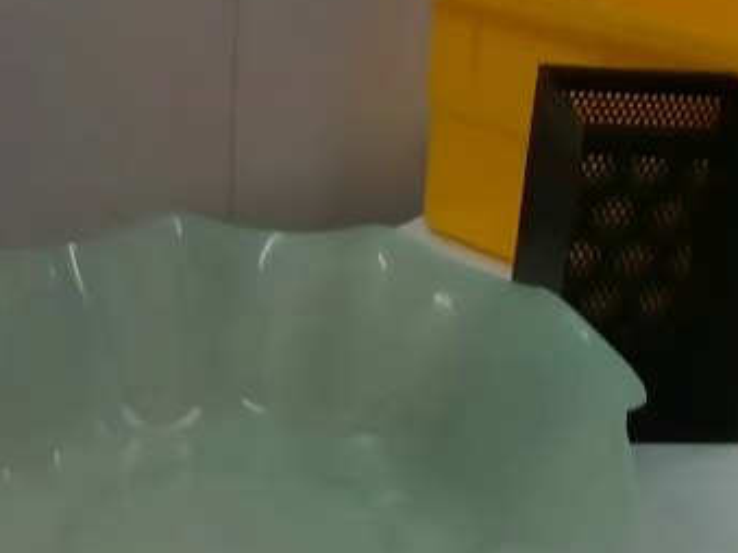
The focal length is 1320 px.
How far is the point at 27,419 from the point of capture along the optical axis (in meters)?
0.390

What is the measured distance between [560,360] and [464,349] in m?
0.038

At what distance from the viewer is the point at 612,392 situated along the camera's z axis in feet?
1.141

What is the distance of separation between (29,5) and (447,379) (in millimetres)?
181

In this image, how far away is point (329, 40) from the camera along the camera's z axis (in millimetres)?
571

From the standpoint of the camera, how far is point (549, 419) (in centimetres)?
35.5

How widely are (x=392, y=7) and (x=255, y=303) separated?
219 mm

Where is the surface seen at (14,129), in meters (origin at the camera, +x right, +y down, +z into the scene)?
(-0.116, -0.048, 0.448)

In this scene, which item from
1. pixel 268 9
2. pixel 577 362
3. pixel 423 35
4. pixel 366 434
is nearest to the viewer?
pixel 577 362

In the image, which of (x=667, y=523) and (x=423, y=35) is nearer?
(x=667, y=523)

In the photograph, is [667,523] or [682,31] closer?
[667,523]

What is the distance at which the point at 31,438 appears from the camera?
39.0cm

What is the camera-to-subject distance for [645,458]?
0.427 metres

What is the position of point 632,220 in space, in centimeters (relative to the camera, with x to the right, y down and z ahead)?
(8.0, -1.7, 40.2)

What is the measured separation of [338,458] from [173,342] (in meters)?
0.065

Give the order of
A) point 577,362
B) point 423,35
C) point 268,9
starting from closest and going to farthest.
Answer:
point 577,362 < point 268,9 < point 423,35

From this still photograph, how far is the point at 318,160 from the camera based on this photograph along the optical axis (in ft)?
1.924

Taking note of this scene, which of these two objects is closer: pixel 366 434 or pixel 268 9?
pixel 366 434

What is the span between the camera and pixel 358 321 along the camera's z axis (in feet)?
1.379

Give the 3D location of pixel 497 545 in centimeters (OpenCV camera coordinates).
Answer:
(3.4, 7.2, 34.9)

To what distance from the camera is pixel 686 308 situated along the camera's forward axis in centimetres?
41.5

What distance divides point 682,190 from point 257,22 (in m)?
0.203

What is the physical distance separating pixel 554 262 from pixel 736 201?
5.9 centimetres
